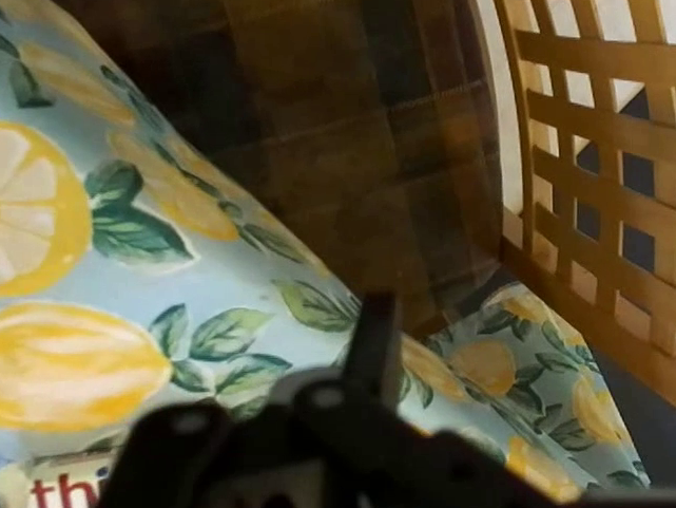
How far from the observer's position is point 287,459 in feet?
0.378

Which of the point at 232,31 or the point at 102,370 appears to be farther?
the point at 232,31

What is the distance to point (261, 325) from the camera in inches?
16.01

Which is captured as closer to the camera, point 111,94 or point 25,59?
point 25,59

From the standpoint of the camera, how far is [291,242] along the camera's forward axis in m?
0.495

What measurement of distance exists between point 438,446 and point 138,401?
33.7cm

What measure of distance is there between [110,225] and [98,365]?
7.2 cm

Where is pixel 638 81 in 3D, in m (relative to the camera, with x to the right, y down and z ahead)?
(0.197, -0.113, 0.481)

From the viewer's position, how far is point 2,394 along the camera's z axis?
0.401m

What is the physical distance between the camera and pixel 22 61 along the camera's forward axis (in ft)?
1.308

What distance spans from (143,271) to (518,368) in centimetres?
46.4

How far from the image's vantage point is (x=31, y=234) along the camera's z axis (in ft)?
1.239

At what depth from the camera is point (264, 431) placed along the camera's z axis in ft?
0.391

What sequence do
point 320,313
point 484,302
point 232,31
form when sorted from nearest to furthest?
point 320,313 < point 232,31 < point 484,302

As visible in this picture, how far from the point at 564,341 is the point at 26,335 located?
517mm

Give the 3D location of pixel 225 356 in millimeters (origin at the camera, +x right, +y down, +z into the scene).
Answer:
(-55, 52, 409)

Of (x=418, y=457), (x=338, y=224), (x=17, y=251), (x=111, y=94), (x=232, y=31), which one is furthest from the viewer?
(x=338, y=224)

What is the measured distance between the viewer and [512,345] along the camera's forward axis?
0.774m

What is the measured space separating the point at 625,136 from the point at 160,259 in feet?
1.067

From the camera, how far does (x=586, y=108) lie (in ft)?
1.841

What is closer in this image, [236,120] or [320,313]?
[320,313]

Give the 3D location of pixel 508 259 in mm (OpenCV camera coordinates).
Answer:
(169, 5, 751)

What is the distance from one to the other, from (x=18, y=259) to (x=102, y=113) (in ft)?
0.292
